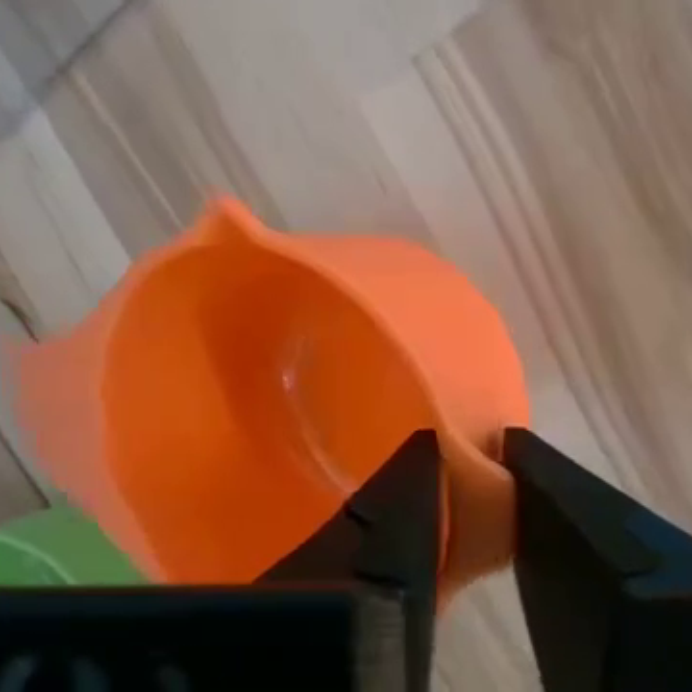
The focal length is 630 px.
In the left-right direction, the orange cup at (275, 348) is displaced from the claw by 4.7cm left.
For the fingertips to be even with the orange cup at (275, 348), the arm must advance 5.3cm.
